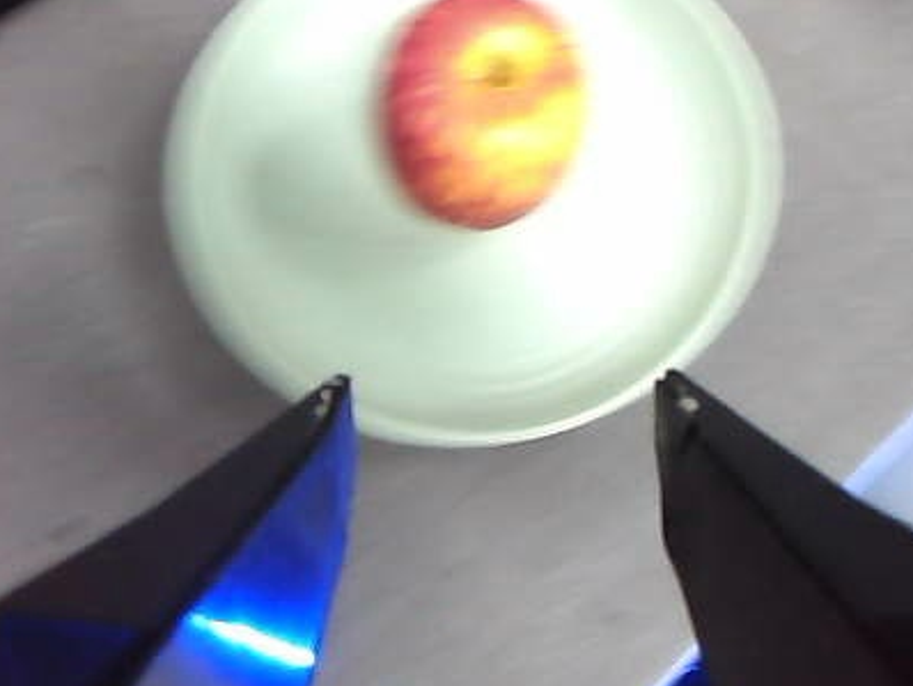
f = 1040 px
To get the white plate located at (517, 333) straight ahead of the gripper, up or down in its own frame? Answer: Down
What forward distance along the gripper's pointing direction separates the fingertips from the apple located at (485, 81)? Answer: About 7.9 inches
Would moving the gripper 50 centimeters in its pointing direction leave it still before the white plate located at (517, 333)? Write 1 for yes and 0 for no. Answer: 0
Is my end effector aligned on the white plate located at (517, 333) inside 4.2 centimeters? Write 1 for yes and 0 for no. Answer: 0
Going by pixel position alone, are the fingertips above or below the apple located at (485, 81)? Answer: Below
